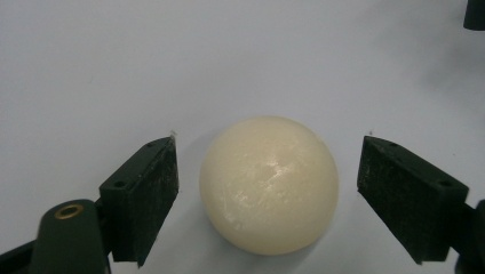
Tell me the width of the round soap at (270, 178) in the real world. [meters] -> 0.066 meters
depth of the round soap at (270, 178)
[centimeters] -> 11.1 centimeters
